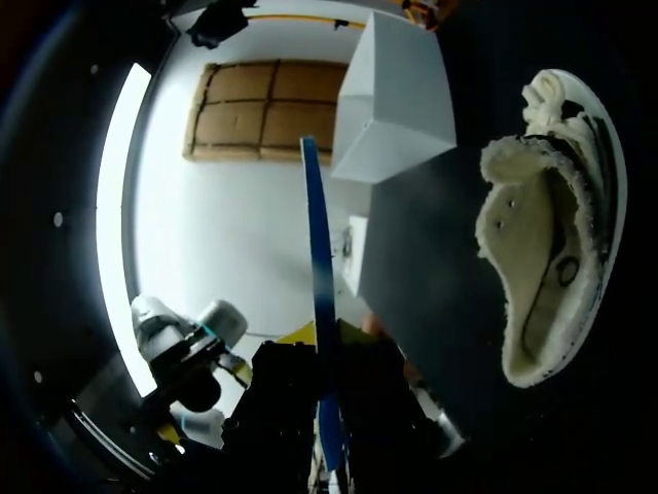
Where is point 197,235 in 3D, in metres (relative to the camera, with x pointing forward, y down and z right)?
(1.421, -0.058, -0.974)

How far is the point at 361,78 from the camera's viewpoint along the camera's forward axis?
46.2cm

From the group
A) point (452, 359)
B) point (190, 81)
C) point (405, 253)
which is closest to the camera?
point (452, 359)

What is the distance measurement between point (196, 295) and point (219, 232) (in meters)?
0.578

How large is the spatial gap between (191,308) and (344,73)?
216.4 centimetres

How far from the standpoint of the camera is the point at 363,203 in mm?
1519

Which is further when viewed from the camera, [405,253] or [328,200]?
[328,200]

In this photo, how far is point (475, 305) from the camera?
0.217m

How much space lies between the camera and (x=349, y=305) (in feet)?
5.415

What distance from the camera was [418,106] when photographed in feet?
0.820

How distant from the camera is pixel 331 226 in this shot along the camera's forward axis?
5.017ft

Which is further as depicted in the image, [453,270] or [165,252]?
[165,252]

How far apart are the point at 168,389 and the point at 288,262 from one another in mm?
1358

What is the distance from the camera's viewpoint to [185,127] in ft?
4.170

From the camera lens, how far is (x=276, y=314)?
156.9 cm

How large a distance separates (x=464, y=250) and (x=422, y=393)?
1577mm

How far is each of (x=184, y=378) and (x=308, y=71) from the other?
1.682m

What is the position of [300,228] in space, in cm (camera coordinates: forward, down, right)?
(148.0, -9.5, -18.8)

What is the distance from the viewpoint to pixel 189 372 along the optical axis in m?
0.177

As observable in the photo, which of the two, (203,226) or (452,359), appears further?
(203,226)

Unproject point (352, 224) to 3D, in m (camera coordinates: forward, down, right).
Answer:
(1.455, -0.121, 0.160)

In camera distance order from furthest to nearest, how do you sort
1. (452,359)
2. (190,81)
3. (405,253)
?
(190,81) > (405,253) > (452,359)

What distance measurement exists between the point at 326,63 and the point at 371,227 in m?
1.351
